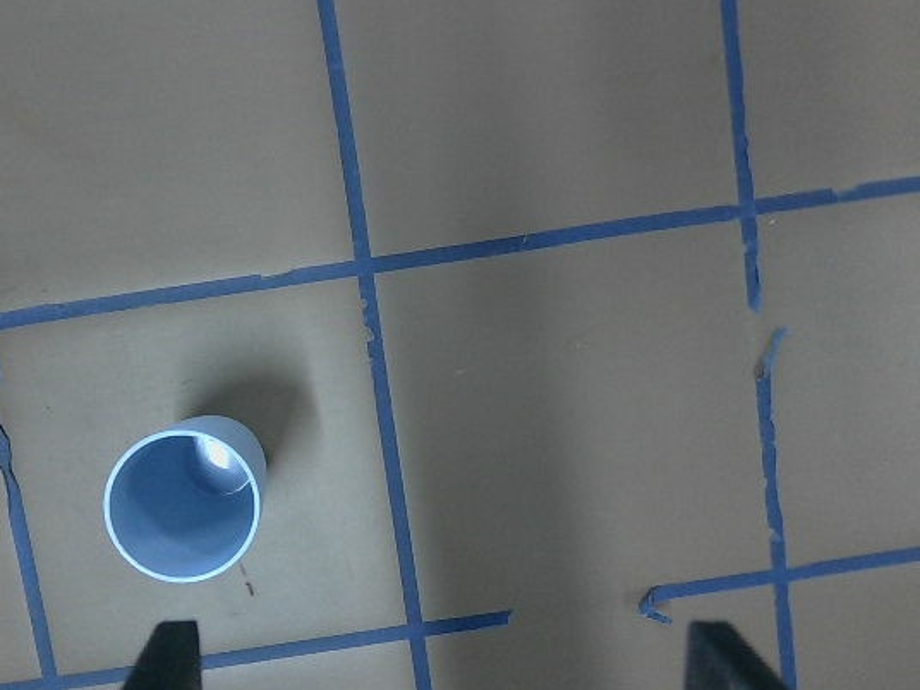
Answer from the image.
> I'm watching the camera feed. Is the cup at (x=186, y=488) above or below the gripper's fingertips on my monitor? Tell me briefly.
In the photo, the cup at (x=186, y=488) is above the gripper's fingertips.
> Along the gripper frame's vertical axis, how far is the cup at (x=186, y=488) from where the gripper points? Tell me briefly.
Go 6.5 centimeters down.
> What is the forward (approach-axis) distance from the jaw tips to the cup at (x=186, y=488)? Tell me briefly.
The cup at (x=186, y=488) is 33.6 centimeters ahead.
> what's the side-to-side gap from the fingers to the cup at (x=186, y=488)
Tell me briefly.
13.4 centimeters left to line up with the cup at (x=186, y=488).
